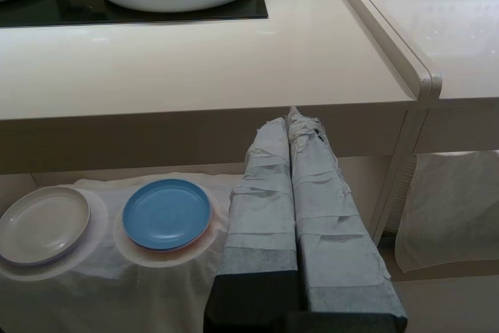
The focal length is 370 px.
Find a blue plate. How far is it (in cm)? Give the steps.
Pixel: (166, 216)
Edge pixels: (123, 214), (210, 214)
Size in the image = 210 − 123 = 87 px
True size ≈ 19.2 cm
Distance = focal length × true size ÷ size in the image = 370 × 19.2 ÷ 87 = 81.7 cm
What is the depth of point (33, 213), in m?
0.83
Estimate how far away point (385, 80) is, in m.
0.49
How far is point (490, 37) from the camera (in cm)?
60.0
